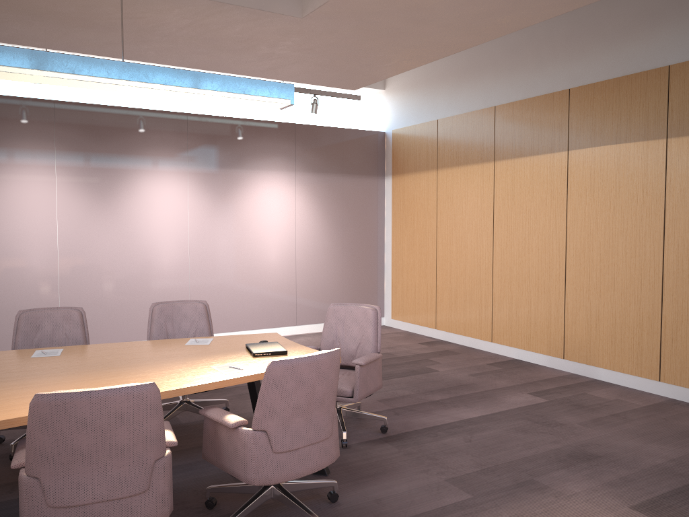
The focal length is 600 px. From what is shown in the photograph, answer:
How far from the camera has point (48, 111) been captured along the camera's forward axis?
6.91 m

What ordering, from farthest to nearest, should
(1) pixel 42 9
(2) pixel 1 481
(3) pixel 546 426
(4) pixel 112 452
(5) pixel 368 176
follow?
(5) pixel 368 176 → (3) pixel 546 426 → (1) pixel 42 9 → (2) pixel 1 481 → (4) pixel 112 452

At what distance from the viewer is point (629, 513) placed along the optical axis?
331 cm

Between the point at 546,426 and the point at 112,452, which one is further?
the point at 546,426

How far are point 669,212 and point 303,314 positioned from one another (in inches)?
197

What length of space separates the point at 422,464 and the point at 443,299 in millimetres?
4394

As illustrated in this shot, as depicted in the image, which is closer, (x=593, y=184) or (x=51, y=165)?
(x=593, y=184)

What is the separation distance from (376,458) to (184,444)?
1.40 m

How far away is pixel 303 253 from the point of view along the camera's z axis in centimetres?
869

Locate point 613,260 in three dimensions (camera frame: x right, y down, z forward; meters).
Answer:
(2.69, 0.02, 5.96)

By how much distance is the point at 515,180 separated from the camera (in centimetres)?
704

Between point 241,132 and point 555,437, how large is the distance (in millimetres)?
5600

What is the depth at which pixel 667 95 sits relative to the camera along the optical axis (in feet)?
17.9

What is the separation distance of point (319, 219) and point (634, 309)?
4.50 meters

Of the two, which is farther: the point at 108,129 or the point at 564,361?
the point at 108,129

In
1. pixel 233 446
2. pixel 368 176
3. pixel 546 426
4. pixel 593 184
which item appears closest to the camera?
pixel 233 446

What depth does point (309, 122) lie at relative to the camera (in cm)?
900

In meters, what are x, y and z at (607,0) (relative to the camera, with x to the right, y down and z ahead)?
(2.62, -2.57, 5.94)

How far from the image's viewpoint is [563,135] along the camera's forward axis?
6434 mm

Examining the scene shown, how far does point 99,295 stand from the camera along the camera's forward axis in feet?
23.9

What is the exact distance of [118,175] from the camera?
289 inches

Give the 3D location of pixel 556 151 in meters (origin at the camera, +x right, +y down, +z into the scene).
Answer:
(2.31, -1.17, 6.52)

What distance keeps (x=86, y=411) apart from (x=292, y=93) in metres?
2.46
